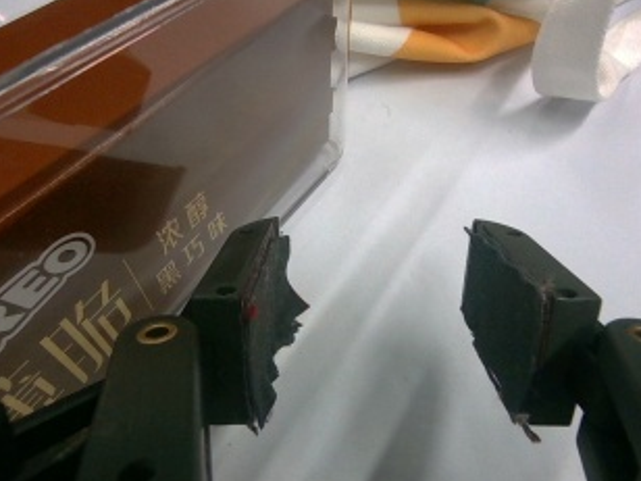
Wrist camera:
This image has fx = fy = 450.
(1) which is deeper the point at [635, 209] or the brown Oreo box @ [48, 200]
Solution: point at [635, 209]
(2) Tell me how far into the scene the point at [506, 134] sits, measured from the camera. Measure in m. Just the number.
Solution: 0.171
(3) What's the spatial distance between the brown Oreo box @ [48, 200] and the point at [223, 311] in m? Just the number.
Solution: 0.033
